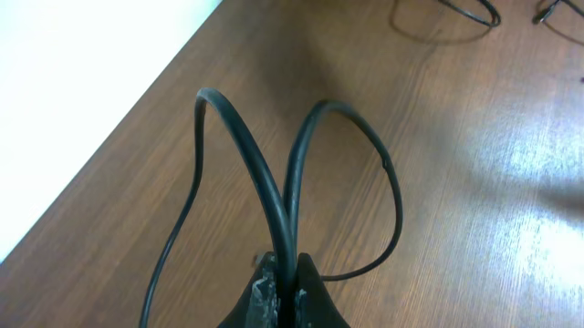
**Question:** Looking at this photo, what's the depth of pixel x=459, y=216?
**Answer:** Around 373 mm

**Question:** From where this photo was taken, how far away is pixel x=475, y=73?
**Answer:** Around 474 mm

**Question:** distance from pixel x=300, y=84 to pixel x=332, y=90?
**Answer:** Around 54 mm

**Question:** Is pixel x=420, y=256 further back in the scene than pixel x=344, y=75?
**Answer:** No

**Question:** How far from the camera would you say pixel x=332, y=90 is?
**Answer:** Around 476 mm

**Question:** Is it pixel x=338, y=279 or pixel x=300, y=84 that's farther from the camera?
**Answer:** Pixel x=300, y=84

